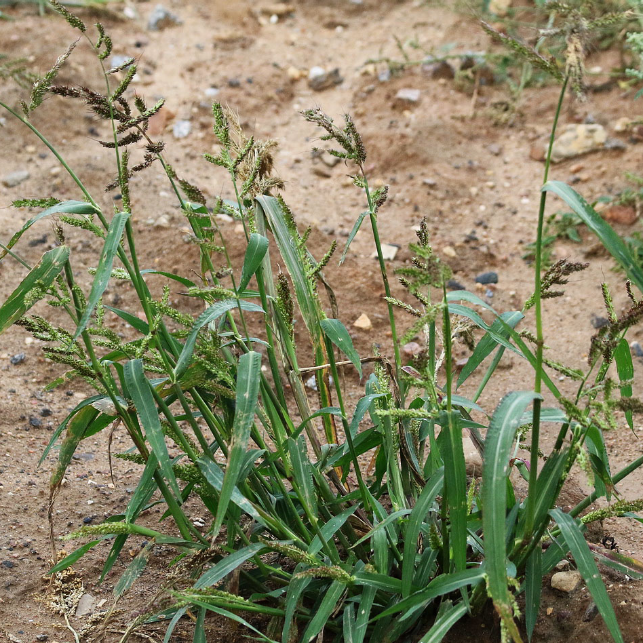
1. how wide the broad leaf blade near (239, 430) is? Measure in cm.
around 1.3cm
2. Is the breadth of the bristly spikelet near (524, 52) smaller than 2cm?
yes
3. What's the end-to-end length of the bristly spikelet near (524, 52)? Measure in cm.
around 6.3cm
